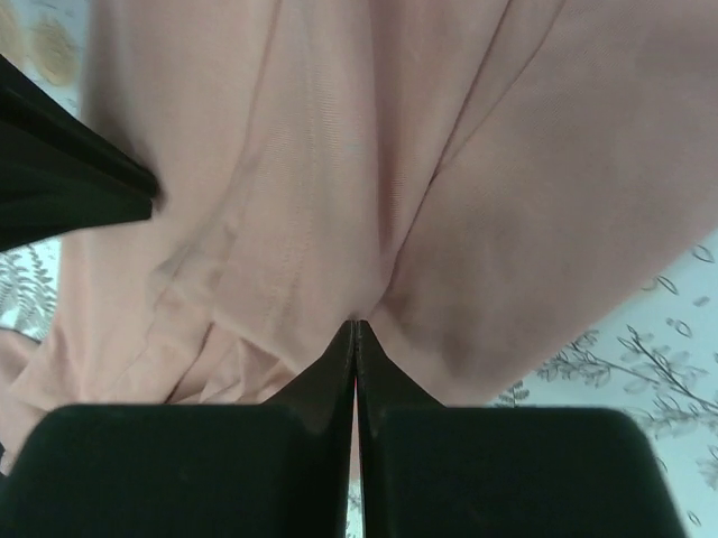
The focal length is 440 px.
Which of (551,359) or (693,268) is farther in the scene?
(551,359)

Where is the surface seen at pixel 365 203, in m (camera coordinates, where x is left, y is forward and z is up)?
(-0.002, 0.140, 0.022)

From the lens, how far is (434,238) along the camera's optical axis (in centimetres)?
15.3

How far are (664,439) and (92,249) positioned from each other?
26.1 cm

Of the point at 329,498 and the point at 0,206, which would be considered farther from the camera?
the point at 0,206

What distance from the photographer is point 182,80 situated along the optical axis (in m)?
0.168

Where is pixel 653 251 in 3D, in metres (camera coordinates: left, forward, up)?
(-0.085, 0.126, 0.006)

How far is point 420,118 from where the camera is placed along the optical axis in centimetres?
13.9

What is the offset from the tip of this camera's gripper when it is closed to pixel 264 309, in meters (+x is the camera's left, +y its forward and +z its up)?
(0.033, 0.010, 0.006)

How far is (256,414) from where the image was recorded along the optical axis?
3.3cm

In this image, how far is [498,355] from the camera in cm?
15.3

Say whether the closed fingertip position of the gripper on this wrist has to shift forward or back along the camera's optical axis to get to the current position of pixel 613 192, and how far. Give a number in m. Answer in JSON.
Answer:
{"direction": "back", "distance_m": 0.023}

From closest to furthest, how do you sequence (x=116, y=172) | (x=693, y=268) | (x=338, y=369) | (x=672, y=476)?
(x=338, y=369) → (x=693, y=268) → (x=672, y=476) → (x=116, y=172)

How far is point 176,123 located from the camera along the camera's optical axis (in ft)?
0.577

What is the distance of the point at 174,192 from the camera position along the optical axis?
0.617 ft

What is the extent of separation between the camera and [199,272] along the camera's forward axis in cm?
16.9

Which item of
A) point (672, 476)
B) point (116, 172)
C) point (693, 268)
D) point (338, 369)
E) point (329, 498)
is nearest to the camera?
point (329, 498)

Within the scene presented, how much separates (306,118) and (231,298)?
0.230 feet

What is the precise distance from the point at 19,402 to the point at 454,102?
14.94 inches

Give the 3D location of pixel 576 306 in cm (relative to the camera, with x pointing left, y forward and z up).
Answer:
(-7.0, 14.1, -1.0)

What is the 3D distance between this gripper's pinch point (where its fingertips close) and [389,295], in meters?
0.023

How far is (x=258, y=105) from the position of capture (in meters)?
0.153

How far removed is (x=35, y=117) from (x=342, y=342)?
128mm

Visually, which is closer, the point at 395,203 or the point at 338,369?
the point at 338,369

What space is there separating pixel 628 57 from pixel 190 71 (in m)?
0.146

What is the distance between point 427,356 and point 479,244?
46 millimetres

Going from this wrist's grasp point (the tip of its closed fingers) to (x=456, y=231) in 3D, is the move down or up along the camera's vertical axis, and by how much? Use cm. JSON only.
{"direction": "up", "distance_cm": 3.4}
